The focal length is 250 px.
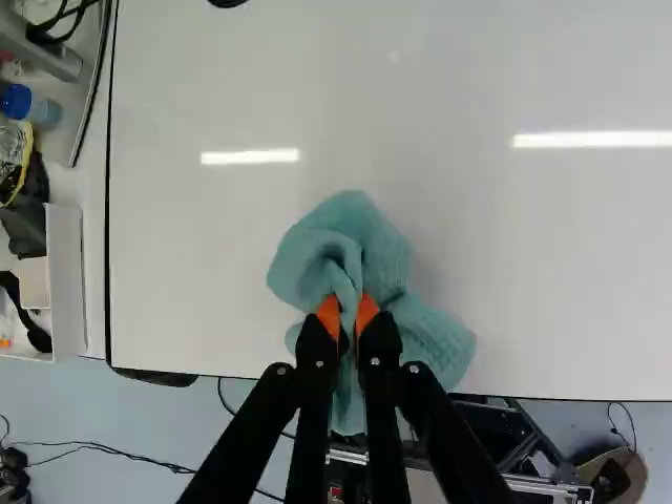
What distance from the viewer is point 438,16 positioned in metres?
0.259

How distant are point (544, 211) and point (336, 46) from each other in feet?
0.928

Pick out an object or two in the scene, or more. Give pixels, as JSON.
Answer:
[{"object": "green towel", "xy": [361, 247]}]

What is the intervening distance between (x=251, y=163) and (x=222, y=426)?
1369 millimetres

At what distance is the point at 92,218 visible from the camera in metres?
0.361

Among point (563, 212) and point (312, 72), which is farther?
point (312, 72)

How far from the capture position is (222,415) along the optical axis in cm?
119.3

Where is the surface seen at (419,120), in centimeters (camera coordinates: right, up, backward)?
(7.9, 14.8, -26.3)

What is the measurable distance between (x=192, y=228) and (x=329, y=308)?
0.831ft

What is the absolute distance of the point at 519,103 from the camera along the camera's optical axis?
0.246 m

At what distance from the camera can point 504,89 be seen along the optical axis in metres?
0.248

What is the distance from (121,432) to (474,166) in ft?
6.513

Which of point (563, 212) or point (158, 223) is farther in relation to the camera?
point (158, 223)

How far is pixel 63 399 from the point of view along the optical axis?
138.5 cm

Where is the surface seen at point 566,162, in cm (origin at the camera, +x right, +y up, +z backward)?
(21.5, 9.5, -23.8)

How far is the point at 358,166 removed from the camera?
275mm

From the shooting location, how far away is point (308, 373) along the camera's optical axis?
12.2 centimetres

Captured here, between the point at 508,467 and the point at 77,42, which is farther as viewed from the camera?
the point at 508,467
